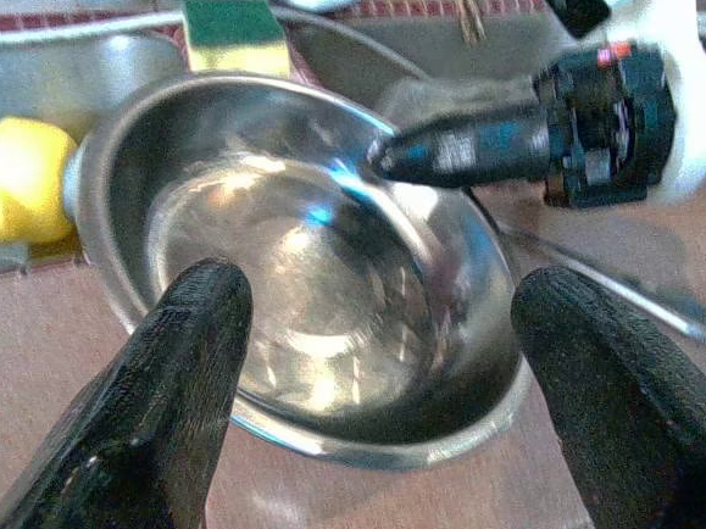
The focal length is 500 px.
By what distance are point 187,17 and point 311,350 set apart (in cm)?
29.6

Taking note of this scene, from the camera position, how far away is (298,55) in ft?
1.194

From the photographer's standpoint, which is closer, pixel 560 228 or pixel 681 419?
pixel 681 419

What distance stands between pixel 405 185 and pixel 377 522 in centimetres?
12.5

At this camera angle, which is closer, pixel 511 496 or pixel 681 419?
pixel 681 419

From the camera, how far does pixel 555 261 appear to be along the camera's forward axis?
0.704 ft

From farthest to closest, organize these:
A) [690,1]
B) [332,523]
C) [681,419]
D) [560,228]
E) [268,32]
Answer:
[268,32], [560,228], [690,1], [332,523], [681,419]

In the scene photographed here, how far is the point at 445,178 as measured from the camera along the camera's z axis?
0.621ft

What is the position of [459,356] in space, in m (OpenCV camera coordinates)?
(0.036, 0.031, 0.167)

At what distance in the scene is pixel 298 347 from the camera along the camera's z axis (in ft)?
0.564

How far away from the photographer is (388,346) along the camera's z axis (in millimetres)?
184

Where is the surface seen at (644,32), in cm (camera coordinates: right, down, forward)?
(10.2, -8.1, 17.0)

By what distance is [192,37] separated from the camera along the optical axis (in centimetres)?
33.0

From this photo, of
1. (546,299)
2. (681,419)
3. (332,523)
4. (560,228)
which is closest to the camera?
(681,419)

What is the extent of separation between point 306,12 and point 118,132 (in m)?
0.375

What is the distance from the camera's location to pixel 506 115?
18.0 cm

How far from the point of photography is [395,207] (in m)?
0.207

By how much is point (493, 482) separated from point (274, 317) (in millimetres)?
88

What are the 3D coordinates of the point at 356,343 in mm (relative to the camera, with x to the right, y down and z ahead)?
(1, 29, 184)

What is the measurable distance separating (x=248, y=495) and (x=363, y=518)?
0.032 metres

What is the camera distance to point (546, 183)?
18.9cm

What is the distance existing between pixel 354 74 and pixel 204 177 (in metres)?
0.349

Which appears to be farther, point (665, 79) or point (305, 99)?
point (305, 99)
